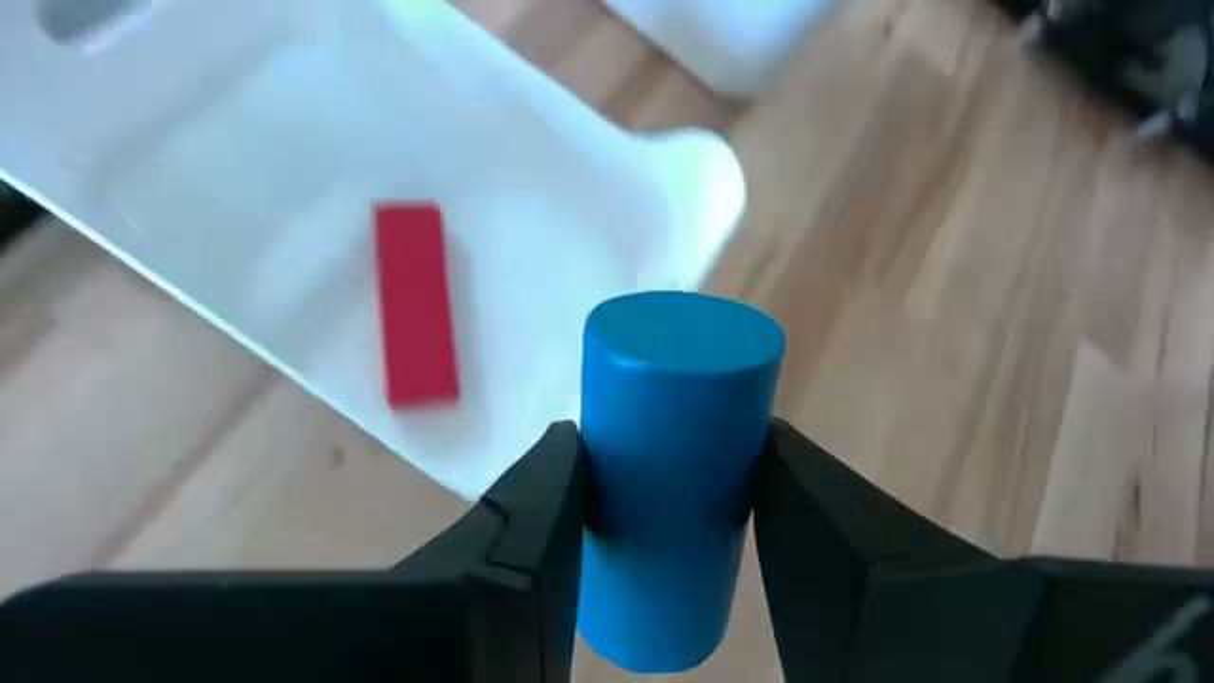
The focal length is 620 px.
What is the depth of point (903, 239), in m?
0.320
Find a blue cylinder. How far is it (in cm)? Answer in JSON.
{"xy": [668, 456], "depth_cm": 9.0}
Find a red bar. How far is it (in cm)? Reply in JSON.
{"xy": [412, 302], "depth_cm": 22.2}
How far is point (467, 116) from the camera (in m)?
0.254
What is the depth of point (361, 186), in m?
0.243
